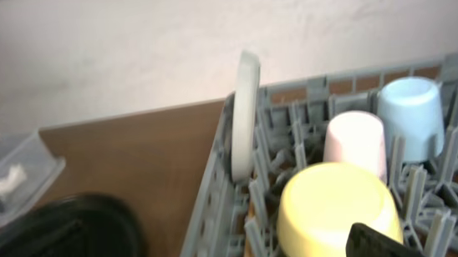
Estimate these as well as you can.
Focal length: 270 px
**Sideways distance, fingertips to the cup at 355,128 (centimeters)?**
15.2 centimeters right.

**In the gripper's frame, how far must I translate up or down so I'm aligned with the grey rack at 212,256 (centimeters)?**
16.2 centimeters down.

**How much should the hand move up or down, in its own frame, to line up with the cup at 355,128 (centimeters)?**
4.6 centimeters down.

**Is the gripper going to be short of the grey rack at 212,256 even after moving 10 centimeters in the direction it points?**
Yes.

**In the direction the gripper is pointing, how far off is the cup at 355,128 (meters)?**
0.204 meters.

